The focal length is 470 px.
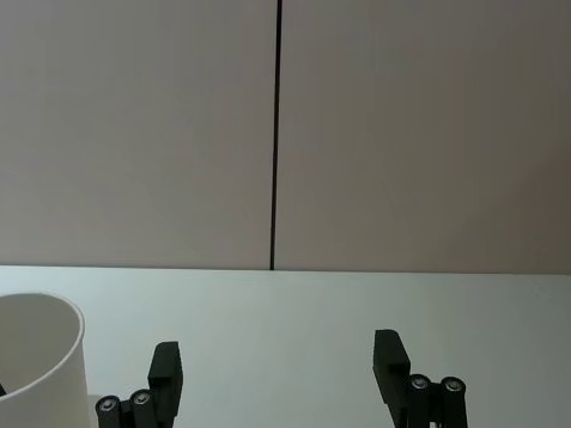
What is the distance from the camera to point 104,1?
0.379 metres

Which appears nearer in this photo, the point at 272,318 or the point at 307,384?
the point at 307,384

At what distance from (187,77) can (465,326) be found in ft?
1.132

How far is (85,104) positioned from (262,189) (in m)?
0.183

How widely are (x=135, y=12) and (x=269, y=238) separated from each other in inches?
9.82

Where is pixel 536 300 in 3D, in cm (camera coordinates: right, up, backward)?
(25.6, -8.9, -48.8)

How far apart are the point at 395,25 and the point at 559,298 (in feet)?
1.066

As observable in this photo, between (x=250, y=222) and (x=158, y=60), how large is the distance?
0.182 metres

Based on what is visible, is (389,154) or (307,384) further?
(389,154)

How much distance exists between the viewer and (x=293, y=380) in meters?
0.386

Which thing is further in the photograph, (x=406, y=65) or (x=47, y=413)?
(x=406, y=65)

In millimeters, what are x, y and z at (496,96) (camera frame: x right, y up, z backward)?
(190, 107, -431)

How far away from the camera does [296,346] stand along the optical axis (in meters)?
0.419

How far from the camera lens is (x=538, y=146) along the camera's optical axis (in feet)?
1.500

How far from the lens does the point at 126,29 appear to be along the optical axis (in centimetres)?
39.1

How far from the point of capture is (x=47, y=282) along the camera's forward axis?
474 mm

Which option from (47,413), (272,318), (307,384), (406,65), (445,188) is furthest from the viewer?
(445,188)

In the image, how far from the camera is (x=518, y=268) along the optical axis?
0.529 m

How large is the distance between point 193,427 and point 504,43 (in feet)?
1.318

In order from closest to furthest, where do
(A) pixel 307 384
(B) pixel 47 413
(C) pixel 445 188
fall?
(B) pixel 47 413 < (A) pixel 307 384 < (C) pixel 445 188

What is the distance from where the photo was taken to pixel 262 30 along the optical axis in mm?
396

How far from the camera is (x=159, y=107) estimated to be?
1.395 feet

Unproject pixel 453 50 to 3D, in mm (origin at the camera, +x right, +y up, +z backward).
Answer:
(144, 141, -410)
